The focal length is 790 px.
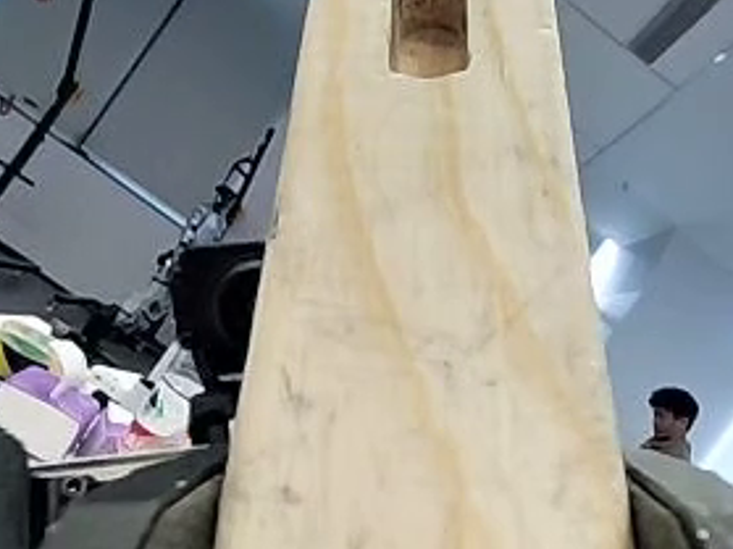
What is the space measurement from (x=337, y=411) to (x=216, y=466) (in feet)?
0.048

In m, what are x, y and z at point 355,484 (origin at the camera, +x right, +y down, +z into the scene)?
(-0.001, 0.020, 0.075)

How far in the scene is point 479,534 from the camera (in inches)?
2.78

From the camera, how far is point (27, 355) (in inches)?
42.65

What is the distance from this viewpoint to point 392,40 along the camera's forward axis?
11.8 cm

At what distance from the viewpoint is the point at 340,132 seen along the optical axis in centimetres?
10.8

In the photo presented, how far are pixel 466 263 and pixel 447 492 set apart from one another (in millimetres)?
29

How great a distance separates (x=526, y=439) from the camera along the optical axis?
0.252 ft

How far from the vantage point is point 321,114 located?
0.111 m

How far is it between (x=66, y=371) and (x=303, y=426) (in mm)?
1029

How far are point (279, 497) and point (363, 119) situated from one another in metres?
0.053

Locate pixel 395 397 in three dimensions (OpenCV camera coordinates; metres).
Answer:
(0.003, 0.013, 0.082)

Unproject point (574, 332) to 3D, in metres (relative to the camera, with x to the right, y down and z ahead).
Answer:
(0.023, 0.006, 0.086)

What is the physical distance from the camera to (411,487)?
0.074 metres

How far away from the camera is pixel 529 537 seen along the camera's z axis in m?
0.070

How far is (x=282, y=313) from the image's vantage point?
0.301ft
